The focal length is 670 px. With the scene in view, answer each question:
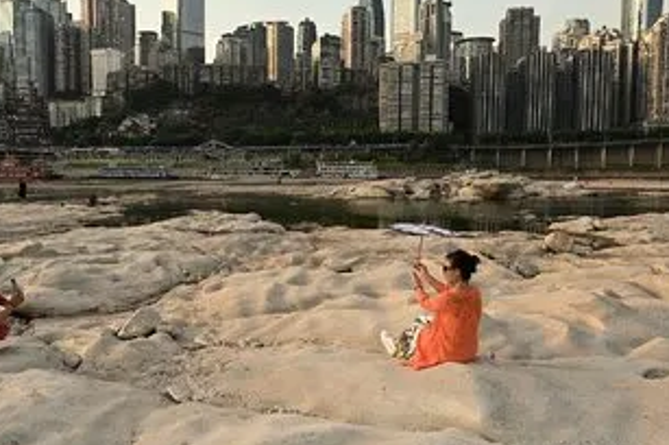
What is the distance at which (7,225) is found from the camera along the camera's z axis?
74.4ft

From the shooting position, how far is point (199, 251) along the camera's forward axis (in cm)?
1566

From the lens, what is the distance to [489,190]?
145 ft

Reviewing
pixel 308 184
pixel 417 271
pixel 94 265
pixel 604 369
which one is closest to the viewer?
pixel 604 369

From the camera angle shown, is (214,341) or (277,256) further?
(277,256)

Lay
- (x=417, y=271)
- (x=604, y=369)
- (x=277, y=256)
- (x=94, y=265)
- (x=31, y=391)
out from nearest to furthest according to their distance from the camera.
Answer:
(x=31, y=391)
(x=604, y=369)
(x=417, y=271)
(x=94, y=265)
(x=277, y=256)

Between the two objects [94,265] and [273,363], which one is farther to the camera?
[94,265]

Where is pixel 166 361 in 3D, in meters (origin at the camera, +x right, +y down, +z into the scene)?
(-1.90, 1.56, 7.32)

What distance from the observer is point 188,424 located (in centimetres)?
520

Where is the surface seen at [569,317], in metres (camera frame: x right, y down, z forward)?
(2.80, 1.16, 8.61)

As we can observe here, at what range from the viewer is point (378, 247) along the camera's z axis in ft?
57.1

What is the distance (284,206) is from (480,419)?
3264 cm

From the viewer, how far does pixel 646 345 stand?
7.64 metres

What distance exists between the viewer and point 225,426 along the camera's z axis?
5111mm

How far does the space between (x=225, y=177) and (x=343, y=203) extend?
41400 mm

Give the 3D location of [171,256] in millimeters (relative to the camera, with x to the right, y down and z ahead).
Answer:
(-3581, 744, 14181)

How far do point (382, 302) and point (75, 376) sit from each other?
4940 mm

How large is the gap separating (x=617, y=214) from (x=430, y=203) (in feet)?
34.8

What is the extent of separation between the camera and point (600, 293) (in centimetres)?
959

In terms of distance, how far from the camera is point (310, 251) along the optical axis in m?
16.5

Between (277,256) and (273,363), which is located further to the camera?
(277,256)

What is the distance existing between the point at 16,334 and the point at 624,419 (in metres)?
6.85

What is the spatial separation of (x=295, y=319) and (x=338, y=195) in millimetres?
38147
